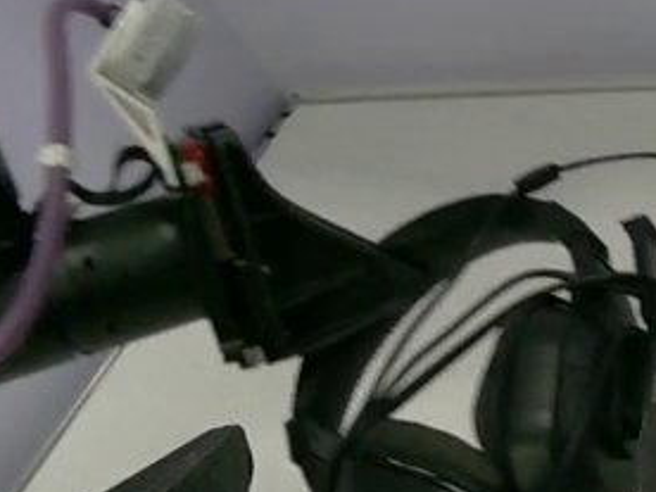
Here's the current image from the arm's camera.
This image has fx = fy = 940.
> Along the viewing direction, how far away is point (x=550, y=357)? Give it in inches.
12.5 inches
> Length of the straight line joining point (x=533, y=48) and point (x=436, y=471)? Give it in inches.
21.5 inches
> Which is the more faraway one, point (x=84, y=386) or point (x=497, y=155)?
Point (x=84, y=386)
> please estimate depth for point (x=414, y=67)
Give it in inches.
35.2 inches
> For this image, determine the depth of point (x=436, y=471). Give it in inches.
12.4 inches
> Checking: how far is point (x=169, y=112) from my camera right now? Give it in inches.
38.6 inches
> What's the depth to point (x=533, y=48)? Give it in inches.
30.9 inches
> Please compute the straight-line distance between point (x=497, y=155) and point (x=169, y=112). Give it in inches.
14.5 inches
